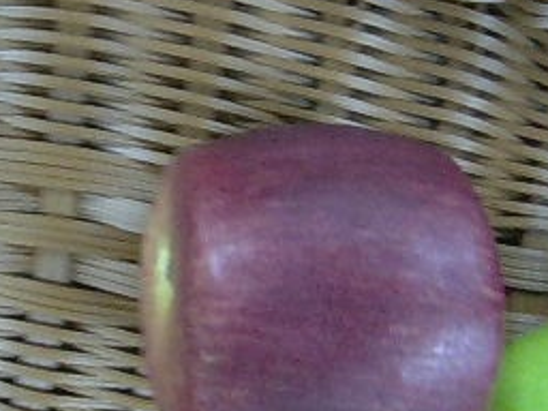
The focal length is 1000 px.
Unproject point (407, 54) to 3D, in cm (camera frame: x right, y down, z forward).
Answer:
(3.5, -4.0, 27.4)

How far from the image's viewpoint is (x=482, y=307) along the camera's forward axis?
0.706 feet

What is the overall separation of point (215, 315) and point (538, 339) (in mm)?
93

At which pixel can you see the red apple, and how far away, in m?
[326, 302], 0.206 m

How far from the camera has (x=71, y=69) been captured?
249 mm

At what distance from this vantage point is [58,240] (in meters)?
0.255

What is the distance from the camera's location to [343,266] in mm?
207

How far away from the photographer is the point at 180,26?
0.255 metres

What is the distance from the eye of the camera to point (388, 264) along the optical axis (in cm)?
20.8

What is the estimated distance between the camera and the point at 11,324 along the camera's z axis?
0.255m

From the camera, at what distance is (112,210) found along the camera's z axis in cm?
25.7

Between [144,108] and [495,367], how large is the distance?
10.5cm

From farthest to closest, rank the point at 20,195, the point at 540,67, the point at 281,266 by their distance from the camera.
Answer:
the point at 540,67, the point at 20,195, the point at 281,266

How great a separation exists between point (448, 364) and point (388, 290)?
0.068ft

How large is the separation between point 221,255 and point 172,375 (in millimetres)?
31

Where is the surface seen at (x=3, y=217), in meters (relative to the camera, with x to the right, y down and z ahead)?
(-0.070, 0.003, 0.251)

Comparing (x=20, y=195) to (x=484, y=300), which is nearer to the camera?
(x=484, y=300)

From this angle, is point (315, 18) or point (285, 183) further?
point (315, 18)
